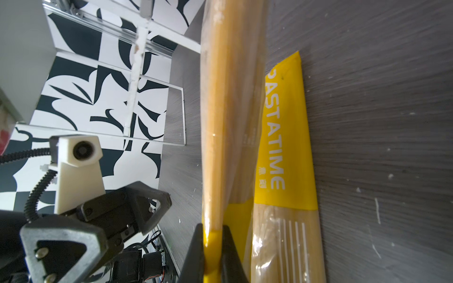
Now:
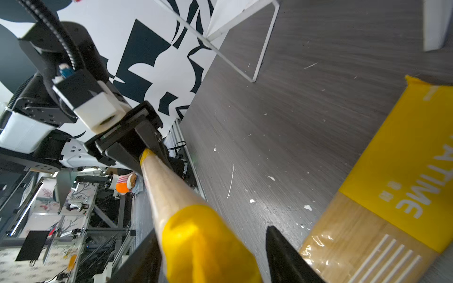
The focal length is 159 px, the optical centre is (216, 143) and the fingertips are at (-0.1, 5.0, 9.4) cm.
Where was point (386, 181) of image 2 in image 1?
[257, 171]
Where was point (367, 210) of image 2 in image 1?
[261, 204]
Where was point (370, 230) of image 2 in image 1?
[270, 223]
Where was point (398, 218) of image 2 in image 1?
[277, 198]
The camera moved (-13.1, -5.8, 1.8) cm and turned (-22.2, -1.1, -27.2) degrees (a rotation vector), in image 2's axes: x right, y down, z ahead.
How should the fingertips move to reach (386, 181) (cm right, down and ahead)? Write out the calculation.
Same point in image 1: (257, 171)
Lens distortion: small
Without the rotation = (257, 171) rotated by (22.2, 1.1, 27.2) degrees = (257, 127)
Disparity in x = 257 − 386 = -129 px
Pixels from centre = 257 − 216 = 41 px
Depth = (focal length × move right − pixels from centre × move ahead) / disparity = (159 × (-13.1) − 41 × 1.8) / (-129) = (-2082.9 − 73.8) / (-129) = -2156.7 / (-129) = 16.7 cm
Right of the camera ≈ 18.0 cm
Down from the camera ≈ 3.8 cm
From the fingertips = (right, down, depth) − fingertips = (18.0, 3.8, 16.7) − (-0.1, 5.0, 9.4) = (18.1, -1.2, 7.3) cm
Between the fingers? no
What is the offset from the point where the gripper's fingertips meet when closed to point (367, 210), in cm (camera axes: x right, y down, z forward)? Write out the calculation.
Same point in image 1: (261, 204)
Lens distortion: small
Without the rotation = (261, 204) rotated by (22.2, 1.1, 27.2) degrees = (244, 155)
Disparity in x = 244 − 367 = -123 px
Pixels from centre = 244 − 216 = 28 px
Depth = (focal length × move right − pixels from centre × move ahead) / disparity = (159 × (-13.1) − 28 × 1.8) / (-123) = (-2082.9 − 50.4) / (-123) = -2133.3 / (-123) = 17.3 cm
Right of the camera ≈ 16.5 cm
Down from the camera ≈ 6.9 cm
From the fingertips = (right, down, depth) − fingertips = (16.5, 6.9, 17.3) − (-0.1, 5.0, 9.4) = (16.6, 1.9, 7.9) cm
Between the fingers? no
